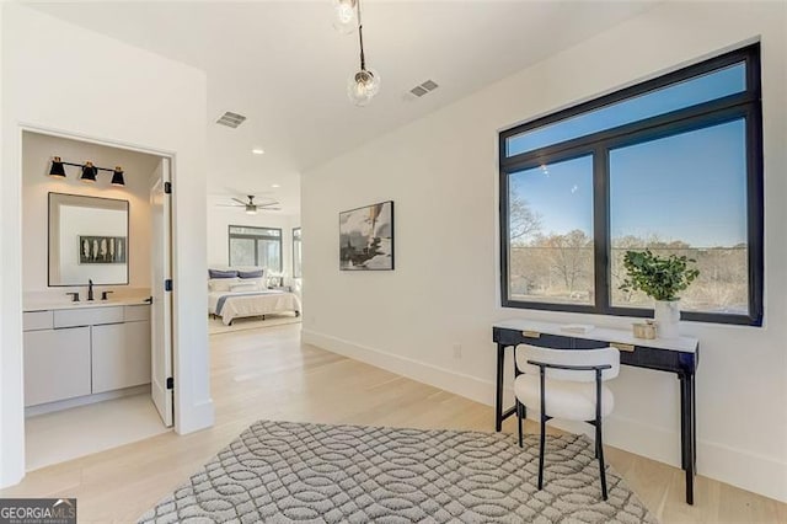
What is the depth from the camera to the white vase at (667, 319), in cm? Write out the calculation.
Edges: (667, 300), (667, 338)
Physical span across the line of sight ≈ 22.0 cm
Span in the image = 338 − 300 = 38 px
Focal length ≈ 350 px
Depth = focal length × physical span / span in the image = 350 × 22.0 / 38 = 202.6 cm
